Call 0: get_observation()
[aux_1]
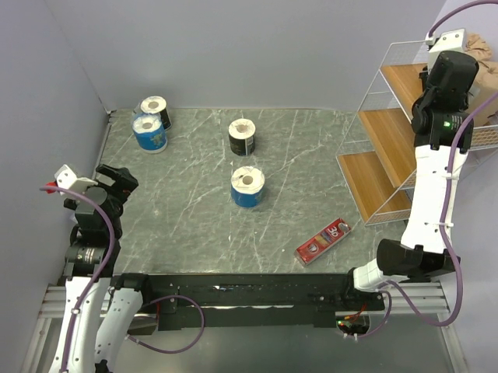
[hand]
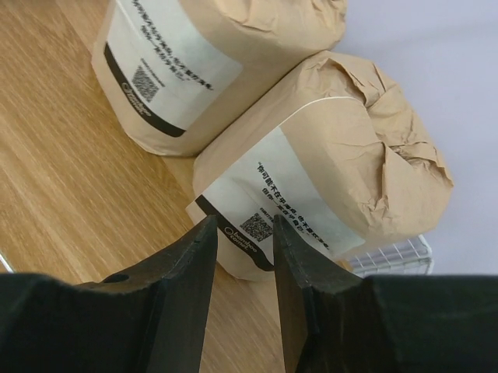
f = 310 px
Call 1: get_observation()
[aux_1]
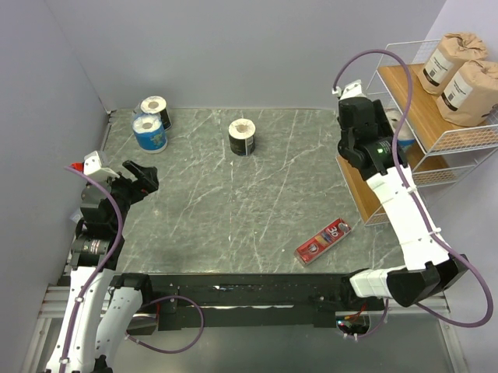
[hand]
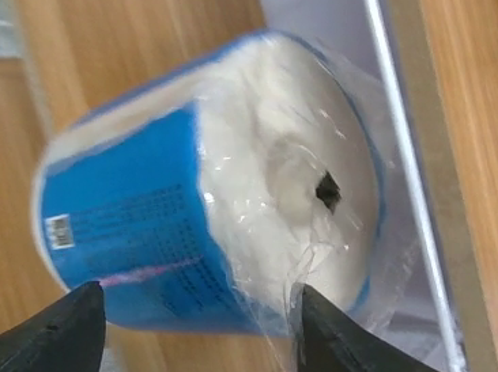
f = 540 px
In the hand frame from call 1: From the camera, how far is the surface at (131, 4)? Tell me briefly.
I'd say 29.4 cm.
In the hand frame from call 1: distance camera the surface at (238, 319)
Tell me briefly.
The surface at (238, 319) sits about 15.2 cm away.
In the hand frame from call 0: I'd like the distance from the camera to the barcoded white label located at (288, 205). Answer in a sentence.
The camera is 13.4 cm from the barcoded white label located at (288, 205).
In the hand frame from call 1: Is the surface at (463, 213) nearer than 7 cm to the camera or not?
No.
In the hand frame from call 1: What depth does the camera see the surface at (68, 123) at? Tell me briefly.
Close to 25.0 cm.
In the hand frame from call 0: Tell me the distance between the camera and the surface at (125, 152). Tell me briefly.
That's 18.3 cm.
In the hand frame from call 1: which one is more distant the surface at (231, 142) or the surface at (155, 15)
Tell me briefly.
The surface at (155, 15), by depth.
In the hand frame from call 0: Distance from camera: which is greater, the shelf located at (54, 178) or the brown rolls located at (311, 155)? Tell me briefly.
It's the shelf.
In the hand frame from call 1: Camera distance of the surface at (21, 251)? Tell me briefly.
Depth: 45.8 cm.
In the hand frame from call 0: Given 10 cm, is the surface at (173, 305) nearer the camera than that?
Yes.
